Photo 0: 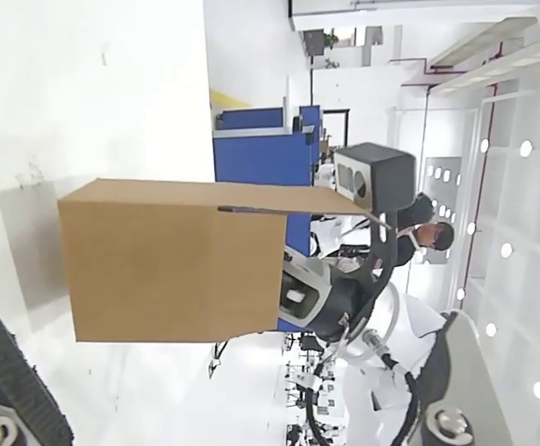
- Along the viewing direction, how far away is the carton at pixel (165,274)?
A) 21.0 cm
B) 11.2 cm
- A)
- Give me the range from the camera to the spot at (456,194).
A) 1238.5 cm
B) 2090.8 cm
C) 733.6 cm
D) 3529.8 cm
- C)
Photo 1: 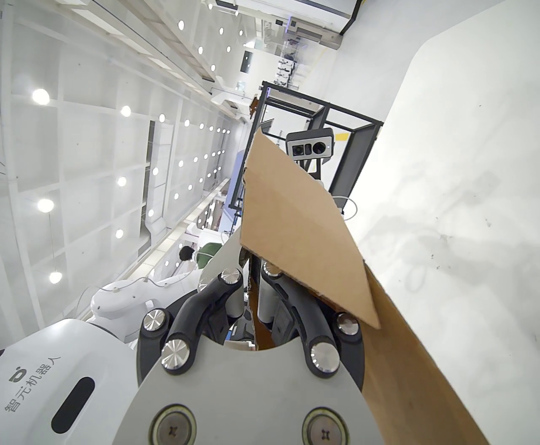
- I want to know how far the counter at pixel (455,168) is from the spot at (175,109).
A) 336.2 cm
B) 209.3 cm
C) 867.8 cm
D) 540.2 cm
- D)
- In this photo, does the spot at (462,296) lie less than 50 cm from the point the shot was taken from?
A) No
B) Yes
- B)
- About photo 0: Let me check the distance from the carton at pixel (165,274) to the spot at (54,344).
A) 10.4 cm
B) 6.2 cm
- A)
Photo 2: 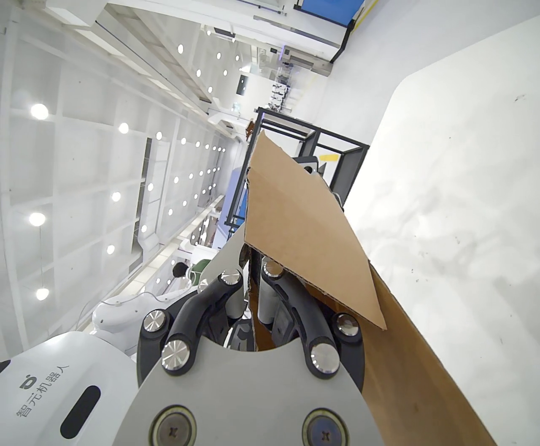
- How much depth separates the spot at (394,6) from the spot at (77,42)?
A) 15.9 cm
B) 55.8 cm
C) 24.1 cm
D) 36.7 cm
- B)
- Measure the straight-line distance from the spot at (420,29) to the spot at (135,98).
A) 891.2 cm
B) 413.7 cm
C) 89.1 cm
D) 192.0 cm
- B)
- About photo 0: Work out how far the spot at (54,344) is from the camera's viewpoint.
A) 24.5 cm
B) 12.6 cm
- A)
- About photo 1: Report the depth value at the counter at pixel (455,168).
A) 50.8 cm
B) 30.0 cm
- B)
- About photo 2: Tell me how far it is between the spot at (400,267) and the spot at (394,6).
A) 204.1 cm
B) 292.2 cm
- B)
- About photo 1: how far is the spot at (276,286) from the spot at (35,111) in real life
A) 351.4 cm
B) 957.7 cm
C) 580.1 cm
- A)
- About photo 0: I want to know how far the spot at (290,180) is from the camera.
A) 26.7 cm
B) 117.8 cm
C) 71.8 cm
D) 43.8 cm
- B)
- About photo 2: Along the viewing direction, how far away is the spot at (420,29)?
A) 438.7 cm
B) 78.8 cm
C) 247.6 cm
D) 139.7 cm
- D)
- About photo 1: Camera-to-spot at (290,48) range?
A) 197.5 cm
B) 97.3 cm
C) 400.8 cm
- C)
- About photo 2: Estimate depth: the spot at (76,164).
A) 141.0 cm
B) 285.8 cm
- B)
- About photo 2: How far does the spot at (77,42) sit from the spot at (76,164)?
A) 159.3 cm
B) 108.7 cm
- A)
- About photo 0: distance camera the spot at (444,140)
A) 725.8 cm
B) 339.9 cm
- A)
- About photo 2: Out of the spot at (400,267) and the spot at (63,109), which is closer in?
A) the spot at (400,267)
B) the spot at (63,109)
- A)
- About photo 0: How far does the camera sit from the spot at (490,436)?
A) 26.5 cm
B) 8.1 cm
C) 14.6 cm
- B)
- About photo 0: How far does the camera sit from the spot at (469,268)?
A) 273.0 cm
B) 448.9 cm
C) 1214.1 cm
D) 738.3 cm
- D)
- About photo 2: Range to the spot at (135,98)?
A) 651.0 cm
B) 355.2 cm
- B)
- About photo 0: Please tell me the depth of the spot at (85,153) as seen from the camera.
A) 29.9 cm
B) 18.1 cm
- A)
